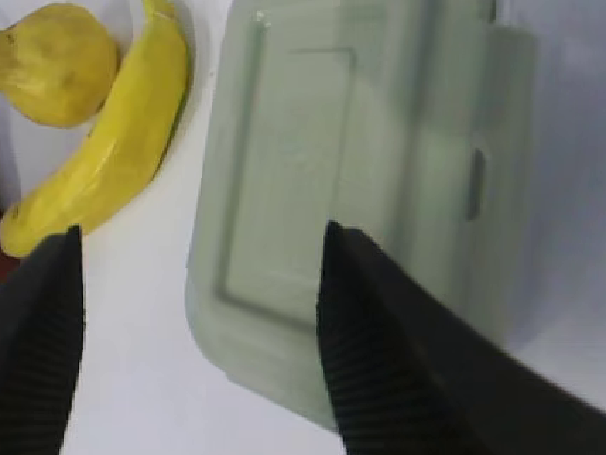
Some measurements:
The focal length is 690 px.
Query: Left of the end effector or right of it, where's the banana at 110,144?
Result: Left, judging by the image.
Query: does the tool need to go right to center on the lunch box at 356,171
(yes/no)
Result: Yes.
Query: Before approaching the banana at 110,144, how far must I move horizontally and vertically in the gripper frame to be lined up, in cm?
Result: Move the gripper 4.0 cm to the left and 7.6 cm down.
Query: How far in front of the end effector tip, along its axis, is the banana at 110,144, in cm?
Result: I'd say 21.2 cm.
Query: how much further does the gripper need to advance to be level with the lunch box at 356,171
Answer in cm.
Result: Looks like 7.3 cm.
